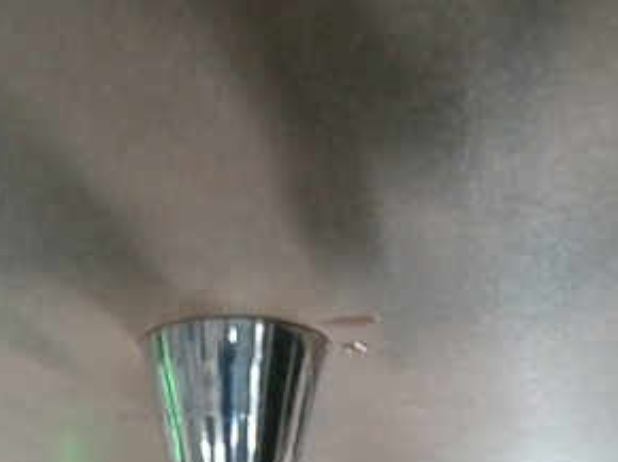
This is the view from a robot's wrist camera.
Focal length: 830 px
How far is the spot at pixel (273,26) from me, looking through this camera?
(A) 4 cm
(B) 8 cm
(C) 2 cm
B
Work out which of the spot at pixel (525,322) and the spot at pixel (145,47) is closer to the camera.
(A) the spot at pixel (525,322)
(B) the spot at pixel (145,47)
B
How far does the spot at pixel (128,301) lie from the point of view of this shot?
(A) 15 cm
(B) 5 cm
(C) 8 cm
A
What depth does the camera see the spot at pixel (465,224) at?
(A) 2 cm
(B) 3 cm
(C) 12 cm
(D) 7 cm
C
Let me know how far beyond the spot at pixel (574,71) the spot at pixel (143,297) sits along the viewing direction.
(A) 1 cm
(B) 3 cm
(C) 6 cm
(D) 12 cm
C
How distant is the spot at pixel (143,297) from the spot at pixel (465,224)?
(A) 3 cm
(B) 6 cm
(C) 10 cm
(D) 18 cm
B
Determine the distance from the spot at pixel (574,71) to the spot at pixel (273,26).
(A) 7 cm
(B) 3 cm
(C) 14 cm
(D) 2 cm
B
